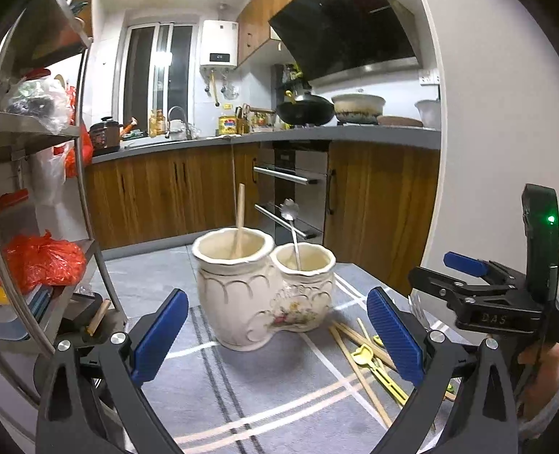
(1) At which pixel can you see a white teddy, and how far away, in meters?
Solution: I don't see any white teddy in this image.
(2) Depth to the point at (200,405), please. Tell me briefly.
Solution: 0.164 m, roughly.
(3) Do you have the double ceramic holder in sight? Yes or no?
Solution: Yes.
